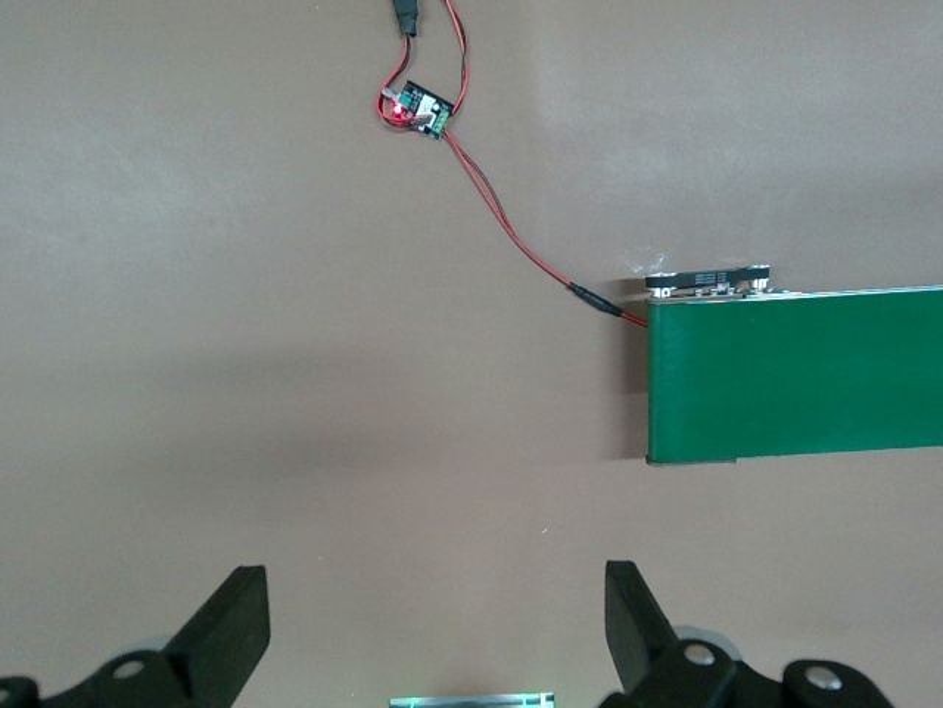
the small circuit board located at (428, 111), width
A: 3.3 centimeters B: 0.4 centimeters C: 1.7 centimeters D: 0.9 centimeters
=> A: 3.3 centimeters
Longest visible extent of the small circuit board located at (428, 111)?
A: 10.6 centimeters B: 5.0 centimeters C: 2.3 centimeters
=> B: 5.0 centimeters
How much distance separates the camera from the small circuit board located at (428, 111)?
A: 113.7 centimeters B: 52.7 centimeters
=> B: 52.7 centimeters
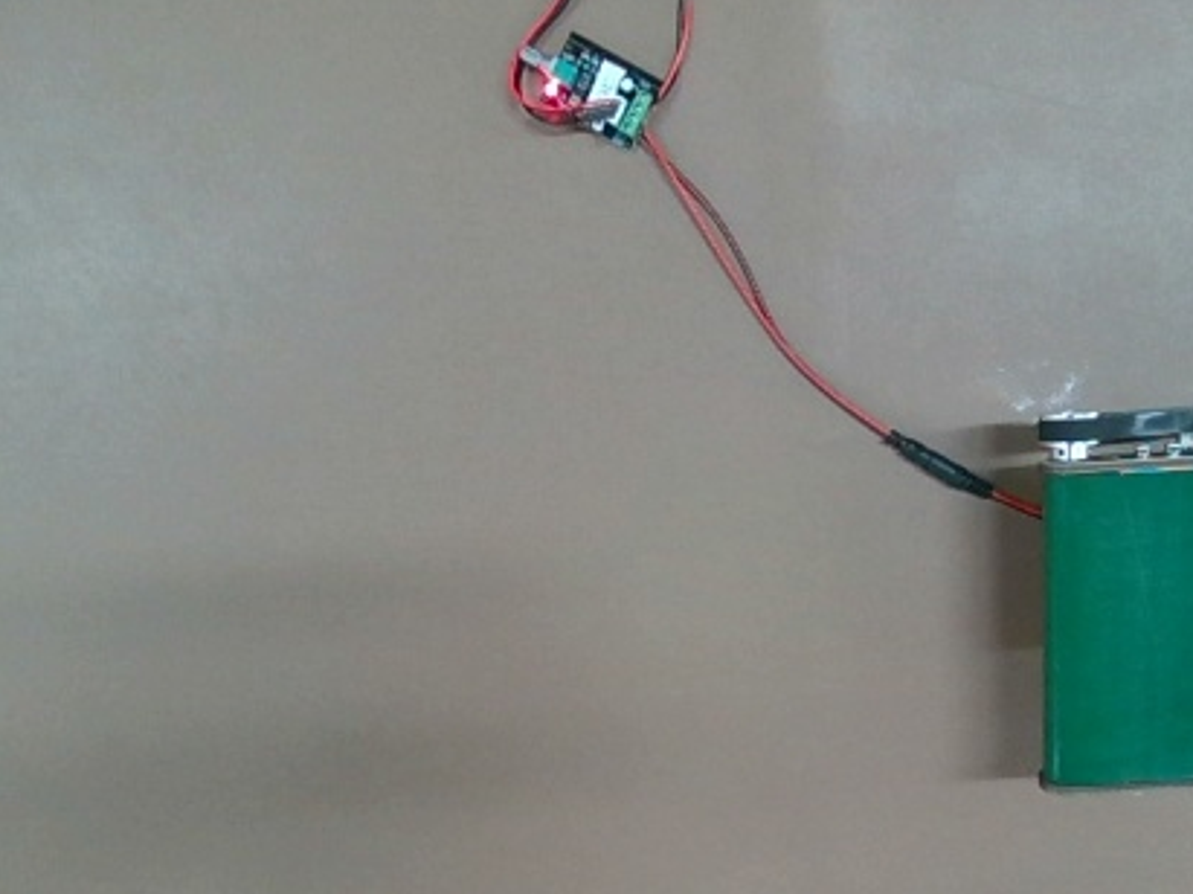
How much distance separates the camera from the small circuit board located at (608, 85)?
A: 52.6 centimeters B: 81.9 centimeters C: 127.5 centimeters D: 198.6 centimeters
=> A: 52.6 centimeters
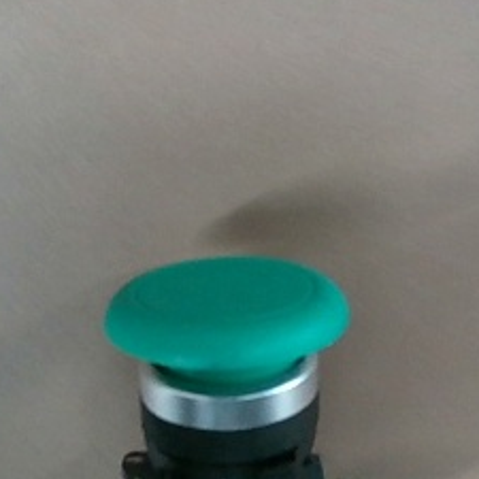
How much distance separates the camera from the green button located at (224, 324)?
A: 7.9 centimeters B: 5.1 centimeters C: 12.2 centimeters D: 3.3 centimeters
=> C: 12.2 centimeters
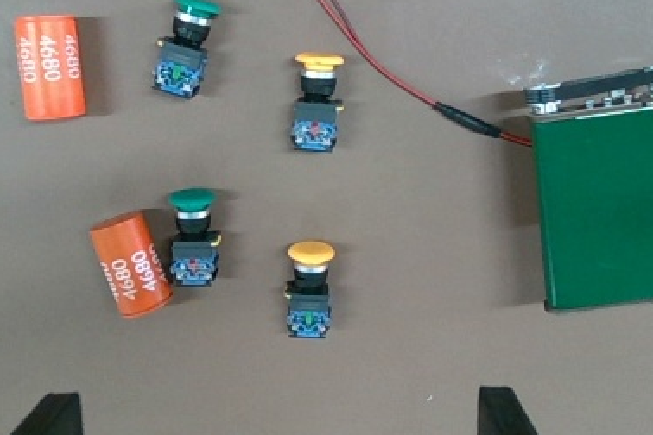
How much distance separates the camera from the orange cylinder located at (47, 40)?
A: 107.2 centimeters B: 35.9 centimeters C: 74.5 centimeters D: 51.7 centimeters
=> D: 51.7 centimeters
